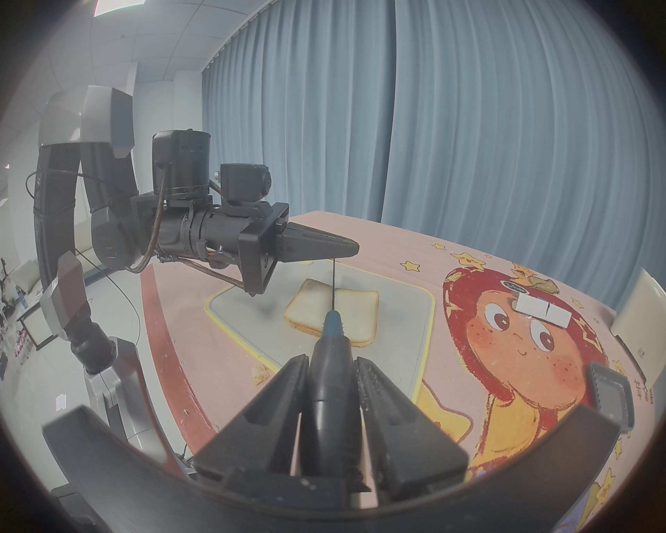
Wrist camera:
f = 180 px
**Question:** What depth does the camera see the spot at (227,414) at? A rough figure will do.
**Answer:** roughly 10 centimetres

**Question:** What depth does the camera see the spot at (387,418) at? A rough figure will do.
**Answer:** roughly 5 centimetres

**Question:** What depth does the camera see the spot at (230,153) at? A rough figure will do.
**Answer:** roughly 180 centimetres

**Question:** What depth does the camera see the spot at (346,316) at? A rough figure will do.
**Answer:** roughly 19 centimetres

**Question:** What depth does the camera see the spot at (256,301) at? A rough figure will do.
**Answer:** roughly 22 centimetres

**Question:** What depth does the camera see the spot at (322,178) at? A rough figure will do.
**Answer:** roughly 121 centimetres

